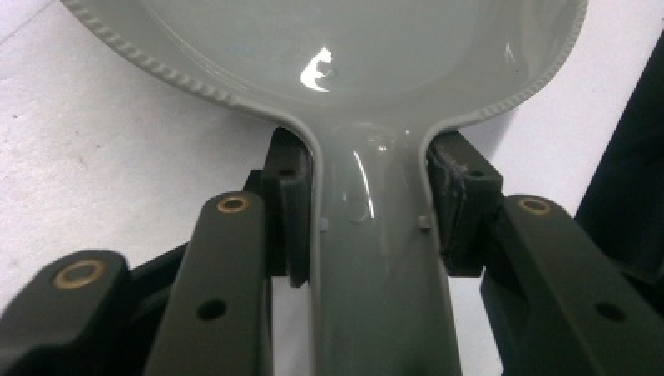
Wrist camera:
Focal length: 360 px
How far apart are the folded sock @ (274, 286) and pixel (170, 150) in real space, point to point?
Not in the image.
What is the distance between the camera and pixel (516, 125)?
Approximately 14.5 centimetres.
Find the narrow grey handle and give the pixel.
(378, 260)
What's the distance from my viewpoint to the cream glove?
Not in view.
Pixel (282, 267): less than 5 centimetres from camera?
No.
